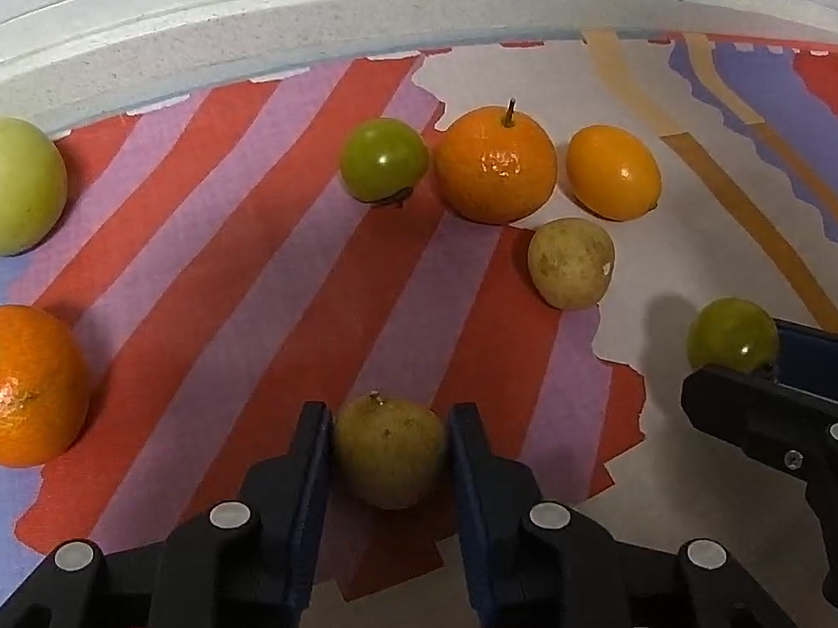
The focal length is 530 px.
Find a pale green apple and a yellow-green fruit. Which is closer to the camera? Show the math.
Pale green apple: at (2, 188), depth ~ 13.3 cm
Yellow-green fruit: at (387, 443), depth ~ 10.4 cm
Comparison: 10.4 < 13.3
Answer: yellow-green fruit
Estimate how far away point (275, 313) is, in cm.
14.9
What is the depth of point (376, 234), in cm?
16.9
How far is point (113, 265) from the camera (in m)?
0.154
